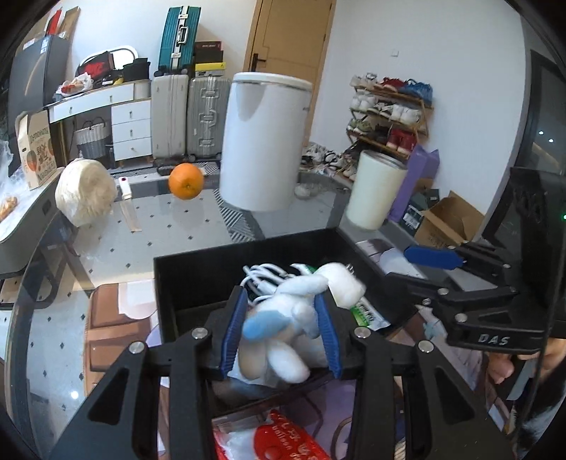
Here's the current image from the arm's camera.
Point to the open black box, then give the depth in millimeters. Not visible? Then just say skip. column 198, row 272, 166 mm
